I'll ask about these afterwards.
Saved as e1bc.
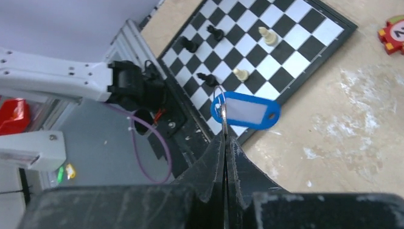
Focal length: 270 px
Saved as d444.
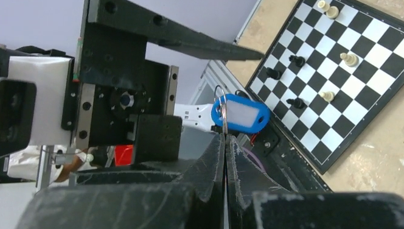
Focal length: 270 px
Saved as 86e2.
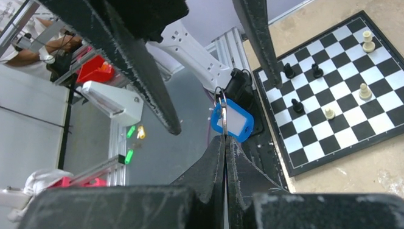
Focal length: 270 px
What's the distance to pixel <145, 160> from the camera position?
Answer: 34.1 in
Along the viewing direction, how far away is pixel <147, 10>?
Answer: 6.7 in
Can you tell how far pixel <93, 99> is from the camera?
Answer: 34.5 in
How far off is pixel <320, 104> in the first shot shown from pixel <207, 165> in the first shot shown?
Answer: 14.7 in
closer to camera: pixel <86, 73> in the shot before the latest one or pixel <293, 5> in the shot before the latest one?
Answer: pixel <86, 73> in the shot before the latest one
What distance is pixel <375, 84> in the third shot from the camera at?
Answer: 20.6 in
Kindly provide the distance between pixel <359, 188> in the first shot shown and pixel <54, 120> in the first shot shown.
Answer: 36.7 in
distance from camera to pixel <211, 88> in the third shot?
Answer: 23.3 in
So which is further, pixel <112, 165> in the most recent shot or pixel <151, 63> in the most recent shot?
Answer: pixel <112, 165> in the most recent shot
